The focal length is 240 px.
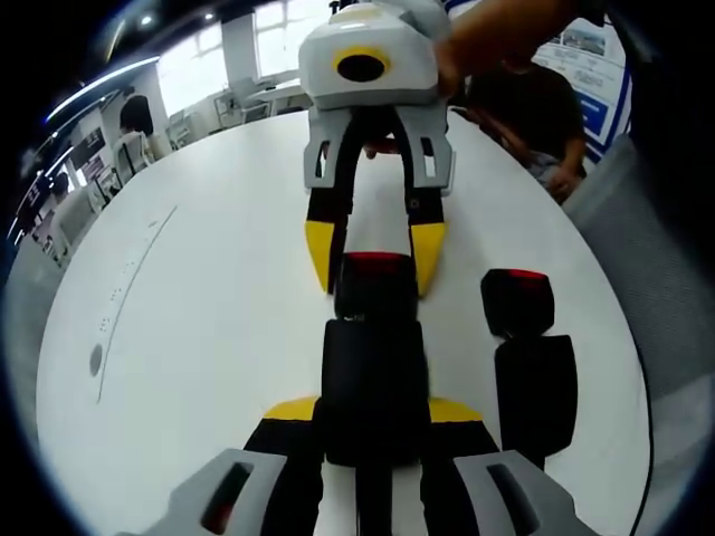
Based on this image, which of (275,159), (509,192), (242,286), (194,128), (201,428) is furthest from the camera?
(194,128)

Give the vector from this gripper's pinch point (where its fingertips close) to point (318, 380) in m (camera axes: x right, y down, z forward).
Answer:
(-0.033, -0.003, 0.016)

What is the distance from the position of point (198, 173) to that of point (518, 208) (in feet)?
1.711

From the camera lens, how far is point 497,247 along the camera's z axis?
0.193 meters

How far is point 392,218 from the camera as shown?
0.213 m

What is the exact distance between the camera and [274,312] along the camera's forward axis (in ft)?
0.519

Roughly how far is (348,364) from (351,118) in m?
0.150

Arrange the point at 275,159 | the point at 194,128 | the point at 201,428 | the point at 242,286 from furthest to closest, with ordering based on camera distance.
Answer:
the point at 194,128 > the point at 275,159 > the point at 242,286 > the point at 201,428

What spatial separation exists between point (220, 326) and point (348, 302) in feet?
0.334

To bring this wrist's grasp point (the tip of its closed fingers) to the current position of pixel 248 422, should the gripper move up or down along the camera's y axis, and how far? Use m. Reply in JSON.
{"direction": "down", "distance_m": 0.025}

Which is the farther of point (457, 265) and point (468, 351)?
point (457, 265)

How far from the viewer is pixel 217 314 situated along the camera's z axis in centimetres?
15.6

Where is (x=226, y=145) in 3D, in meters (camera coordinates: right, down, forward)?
(-0.326, -0.324, 0.398)

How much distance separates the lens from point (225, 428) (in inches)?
4.31

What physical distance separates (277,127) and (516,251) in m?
0.536

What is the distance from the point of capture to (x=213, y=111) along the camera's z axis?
2718 millimetres

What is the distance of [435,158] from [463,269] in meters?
0.090

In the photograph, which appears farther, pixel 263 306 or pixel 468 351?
pixel 263 306

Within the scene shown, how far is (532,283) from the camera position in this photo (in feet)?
0.437

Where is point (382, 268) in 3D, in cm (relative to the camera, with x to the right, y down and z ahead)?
(0.9, -1.1, 14.4)

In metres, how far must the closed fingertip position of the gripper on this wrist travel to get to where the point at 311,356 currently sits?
0.049

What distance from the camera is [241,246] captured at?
7.77 inches

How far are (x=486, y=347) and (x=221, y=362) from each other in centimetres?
18.1

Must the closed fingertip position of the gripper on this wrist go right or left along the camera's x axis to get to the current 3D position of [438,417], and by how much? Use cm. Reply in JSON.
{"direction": "right", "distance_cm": 2.6}

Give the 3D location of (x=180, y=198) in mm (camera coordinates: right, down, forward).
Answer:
(-305, -144, 273)

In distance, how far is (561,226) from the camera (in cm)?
22.0
